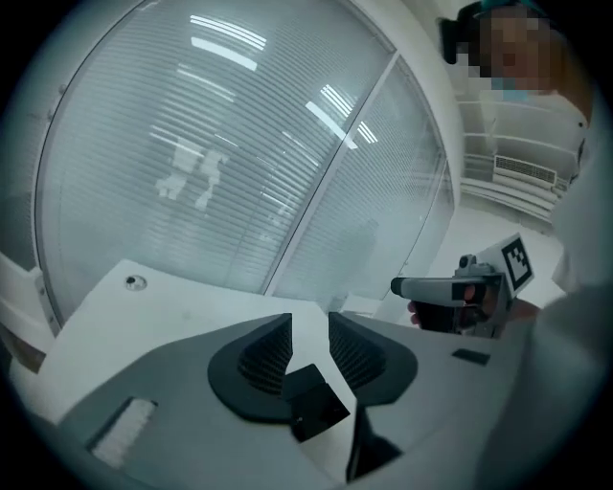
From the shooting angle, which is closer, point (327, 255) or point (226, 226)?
point (226, 226)

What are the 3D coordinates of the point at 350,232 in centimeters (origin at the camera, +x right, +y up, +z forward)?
(21.0, 6.1, 69.9)

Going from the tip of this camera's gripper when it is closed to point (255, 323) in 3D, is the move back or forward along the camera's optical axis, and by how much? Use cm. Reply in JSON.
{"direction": "back", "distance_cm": 3.6}

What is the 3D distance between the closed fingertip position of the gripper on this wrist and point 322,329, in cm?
50.3

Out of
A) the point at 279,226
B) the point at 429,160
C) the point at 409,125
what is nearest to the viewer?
the point at 279,226

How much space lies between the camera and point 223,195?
1.314 feet

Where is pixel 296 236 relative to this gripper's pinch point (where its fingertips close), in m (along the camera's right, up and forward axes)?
(-0.050, 0.081, 0.424)

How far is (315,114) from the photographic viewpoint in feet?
1.385

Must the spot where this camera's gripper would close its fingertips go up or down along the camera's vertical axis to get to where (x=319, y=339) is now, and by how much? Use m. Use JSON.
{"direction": "down", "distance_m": 0.285}

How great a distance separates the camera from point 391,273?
3.587 ft

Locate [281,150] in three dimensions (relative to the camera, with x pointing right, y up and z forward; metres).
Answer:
(-0.088, 0.314, 0.429)

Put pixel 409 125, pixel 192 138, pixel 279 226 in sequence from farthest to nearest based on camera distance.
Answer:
1. pixel 409 125
2. pixel 279 226
3. pixel 192 138

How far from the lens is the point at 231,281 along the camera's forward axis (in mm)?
509

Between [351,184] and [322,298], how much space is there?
2.004 feet

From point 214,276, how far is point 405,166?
117.3 cm

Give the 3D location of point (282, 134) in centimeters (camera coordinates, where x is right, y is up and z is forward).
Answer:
(-8.5, 36.6, 40.8)

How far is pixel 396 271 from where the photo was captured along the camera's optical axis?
3.708 feet

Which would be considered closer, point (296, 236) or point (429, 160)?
point (296, 236)

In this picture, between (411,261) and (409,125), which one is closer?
(409,125)

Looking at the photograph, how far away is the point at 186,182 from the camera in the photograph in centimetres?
33.2

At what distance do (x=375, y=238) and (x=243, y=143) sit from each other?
0.807 metres

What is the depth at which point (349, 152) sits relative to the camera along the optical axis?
0.540 m

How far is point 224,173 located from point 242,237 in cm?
21.8

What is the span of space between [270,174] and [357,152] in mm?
402

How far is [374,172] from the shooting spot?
0.641 m

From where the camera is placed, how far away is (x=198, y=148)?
314 millimetres

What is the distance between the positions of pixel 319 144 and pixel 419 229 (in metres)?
1.166
